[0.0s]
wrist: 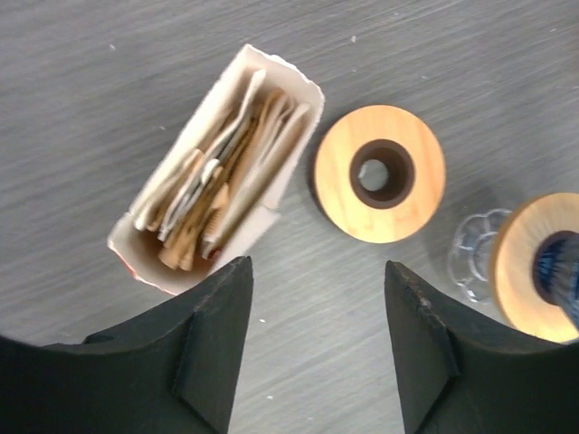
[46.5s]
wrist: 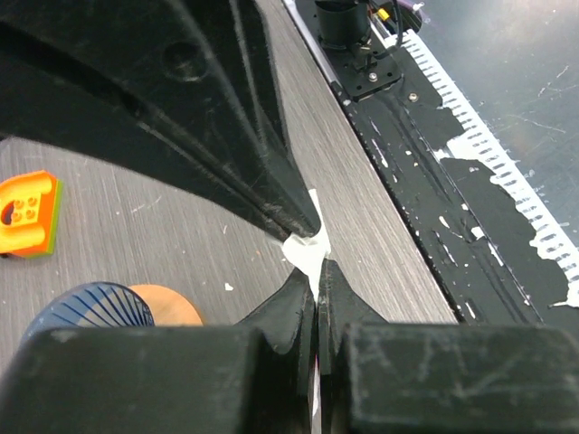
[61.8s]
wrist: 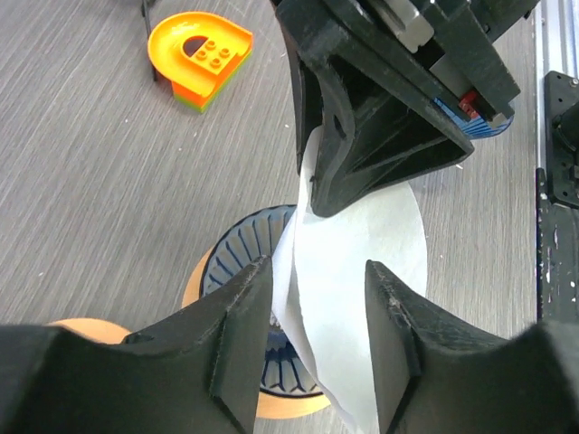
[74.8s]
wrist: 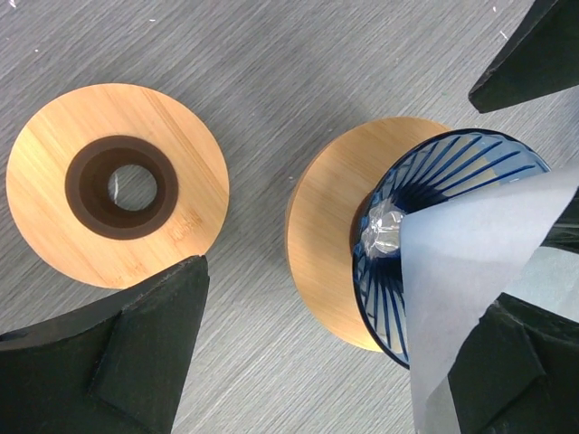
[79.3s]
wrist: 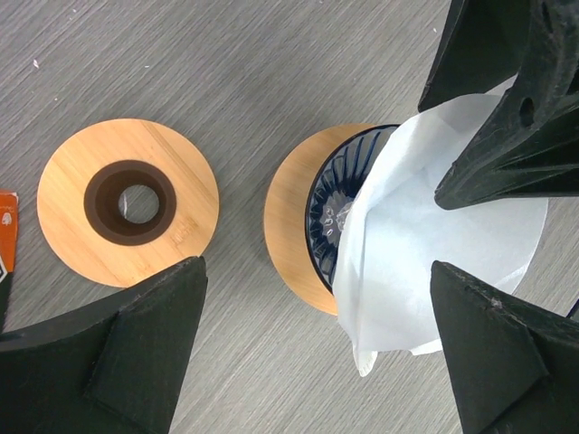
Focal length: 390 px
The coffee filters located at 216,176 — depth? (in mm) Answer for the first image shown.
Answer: 234
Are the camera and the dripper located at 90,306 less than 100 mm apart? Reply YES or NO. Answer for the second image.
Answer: NO
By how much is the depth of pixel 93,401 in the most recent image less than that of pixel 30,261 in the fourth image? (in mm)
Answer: 174
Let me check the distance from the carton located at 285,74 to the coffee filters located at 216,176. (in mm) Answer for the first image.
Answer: 74
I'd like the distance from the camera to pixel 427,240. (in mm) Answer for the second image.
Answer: 381
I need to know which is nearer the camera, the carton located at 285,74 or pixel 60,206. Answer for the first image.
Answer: carton located at 285,74
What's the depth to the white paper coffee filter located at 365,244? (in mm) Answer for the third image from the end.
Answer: 189
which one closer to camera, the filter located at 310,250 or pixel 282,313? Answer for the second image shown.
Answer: pixel 282,313
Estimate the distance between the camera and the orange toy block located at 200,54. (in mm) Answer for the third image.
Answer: 390
